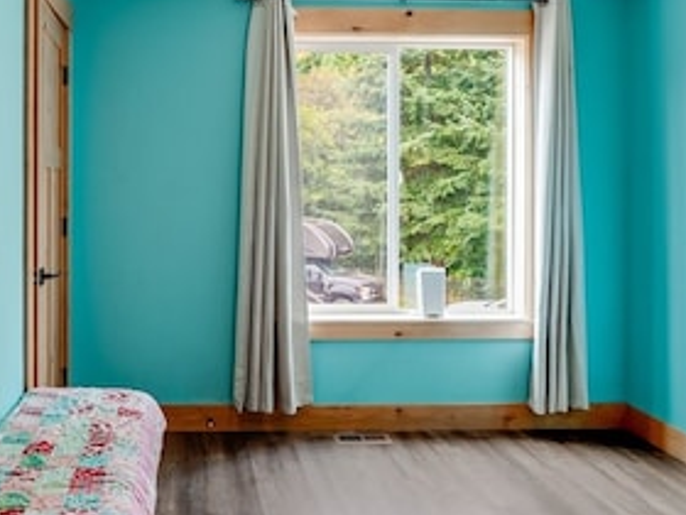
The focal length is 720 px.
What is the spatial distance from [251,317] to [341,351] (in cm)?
57

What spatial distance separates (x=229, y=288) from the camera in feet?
12.8

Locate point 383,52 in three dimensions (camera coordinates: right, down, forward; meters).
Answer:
(0.21, -1.16, 4.09)

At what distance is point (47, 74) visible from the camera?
289 centimetres

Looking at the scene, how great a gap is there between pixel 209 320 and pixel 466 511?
5.03 feet

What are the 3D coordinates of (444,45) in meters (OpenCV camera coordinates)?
(0.54, -1.20, 4.15)

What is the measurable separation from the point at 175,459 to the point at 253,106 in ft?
5.97

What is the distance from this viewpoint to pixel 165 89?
12.2ft

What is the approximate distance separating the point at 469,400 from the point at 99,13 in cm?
291

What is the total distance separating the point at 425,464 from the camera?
12.1ft

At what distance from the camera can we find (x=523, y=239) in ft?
14.2

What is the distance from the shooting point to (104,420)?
240 centimetres

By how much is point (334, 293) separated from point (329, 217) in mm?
429

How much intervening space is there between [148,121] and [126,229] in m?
0.60

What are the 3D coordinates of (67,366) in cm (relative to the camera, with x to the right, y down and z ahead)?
(-139, 55, 349)

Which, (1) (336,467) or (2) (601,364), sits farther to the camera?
(2) (601,364)

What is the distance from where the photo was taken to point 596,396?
4.40 meters

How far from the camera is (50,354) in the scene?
3072mm

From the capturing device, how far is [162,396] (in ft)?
12.7

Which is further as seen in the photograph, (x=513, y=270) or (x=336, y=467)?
(x=513, y=270)
